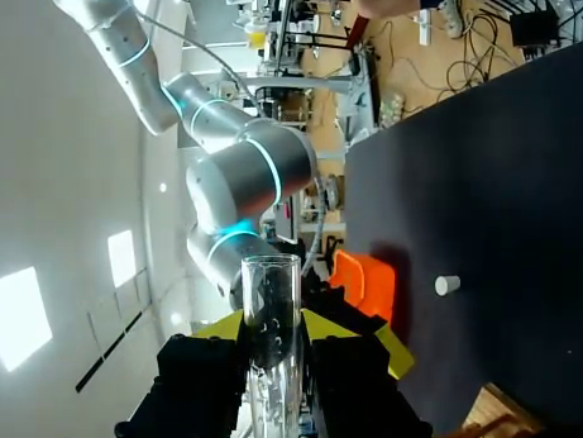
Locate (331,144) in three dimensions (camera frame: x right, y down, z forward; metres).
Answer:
(0.509, -0.910, 3.215)

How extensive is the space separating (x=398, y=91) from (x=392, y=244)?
1.567m

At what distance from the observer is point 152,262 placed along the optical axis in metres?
3.502

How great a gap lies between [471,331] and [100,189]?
3054 mm

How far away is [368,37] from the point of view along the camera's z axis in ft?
6.046

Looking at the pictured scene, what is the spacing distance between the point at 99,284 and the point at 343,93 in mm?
3038

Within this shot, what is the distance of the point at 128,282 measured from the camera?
9.319 feet

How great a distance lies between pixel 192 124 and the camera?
0.484 metres

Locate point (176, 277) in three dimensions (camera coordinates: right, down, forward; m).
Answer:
(-2.137, 1.120, 4.629)

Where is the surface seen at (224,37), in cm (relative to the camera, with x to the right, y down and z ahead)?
(-133.5, -380.0, 455.7)

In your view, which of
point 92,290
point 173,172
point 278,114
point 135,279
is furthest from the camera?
point 173,172

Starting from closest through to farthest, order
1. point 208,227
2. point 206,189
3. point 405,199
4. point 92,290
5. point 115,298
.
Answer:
point 206,189, point 208,227, point 405,199, point 92,290, point 115,298

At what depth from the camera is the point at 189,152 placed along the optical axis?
4937 millimetres

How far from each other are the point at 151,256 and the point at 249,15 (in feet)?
14.032

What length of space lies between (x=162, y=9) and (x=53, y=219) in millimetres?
3857

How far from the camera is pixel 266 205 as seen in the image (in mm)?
353

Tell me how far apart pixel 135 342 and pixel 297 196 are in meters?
2.908

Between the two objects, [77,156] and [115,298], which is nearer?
[77,156]

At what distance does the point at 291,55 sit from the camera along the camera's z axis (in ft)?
14.574

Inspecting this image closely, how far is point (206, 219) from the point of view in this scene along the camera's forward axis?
1.083 feet

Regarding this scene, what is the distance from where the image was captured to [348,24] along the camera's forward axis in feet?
7.353

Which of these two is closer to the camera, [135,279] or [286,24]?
[286,24]

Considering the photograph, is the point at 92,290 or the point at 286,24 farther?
the point at 92,290
